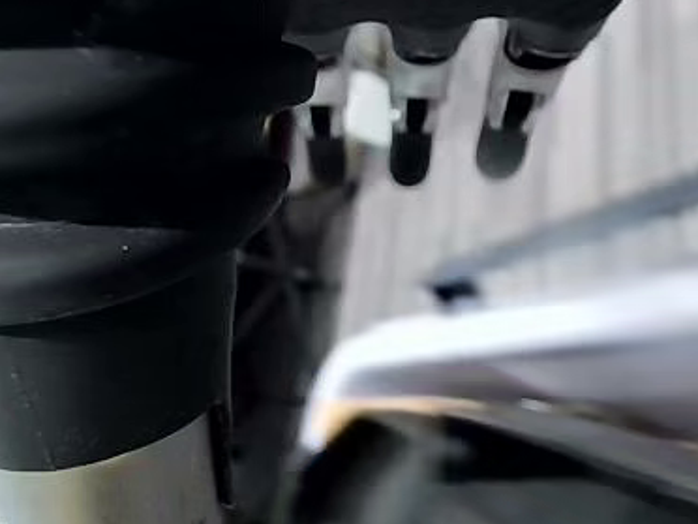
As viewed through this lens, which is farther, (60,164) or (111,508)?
(111,508)

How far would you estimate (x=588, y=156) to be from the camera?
2.594 ft

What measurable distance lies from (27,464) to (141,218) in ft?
0.128

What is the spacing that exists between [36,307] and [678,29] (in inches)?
33.36

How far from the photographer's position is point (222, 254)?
0.071m

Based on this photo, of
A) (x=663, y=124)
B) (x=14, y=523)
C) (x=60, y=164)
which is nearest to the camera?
(x=60, y=164)

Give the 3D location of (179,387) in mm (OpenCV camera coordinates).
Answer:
(-24, 18, 80)

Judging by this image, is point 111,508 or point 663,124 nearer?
point 111,508

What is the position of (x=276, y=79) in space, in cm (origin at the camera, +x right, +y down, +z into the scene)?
(-0.9, -2.2, 6.7)

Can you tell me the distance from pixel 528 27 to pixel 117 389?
0.322 ft

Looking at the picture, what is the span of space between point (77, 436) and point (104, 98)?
0.045 metres

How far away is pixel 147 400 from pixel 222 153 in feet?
0.117

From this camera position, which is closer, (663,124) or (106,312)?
(106,312)

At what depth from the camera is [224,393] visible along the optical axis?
3.61 inches

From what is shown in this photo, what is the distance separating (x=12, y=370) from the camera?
0.066 metres

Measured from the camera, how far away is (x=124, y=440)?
0.254 ft

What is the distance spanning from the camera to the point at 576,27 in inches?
4.28

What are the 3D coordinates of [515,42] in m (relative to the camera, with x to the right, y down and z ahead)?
(0.037, -0.048, 0.124)

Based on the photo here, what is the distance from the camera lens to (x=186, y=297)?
2.86 inches

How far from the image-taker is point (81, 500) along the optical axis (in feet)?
0.259

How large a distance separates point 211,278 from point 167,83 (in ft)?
0.092

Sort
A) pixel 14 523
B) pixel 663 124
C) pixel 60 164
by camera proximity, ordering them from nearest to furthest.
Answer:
pixel 60 164
pixel 14 523
pixel 663 124

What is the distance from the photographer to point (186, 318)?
0.244ft
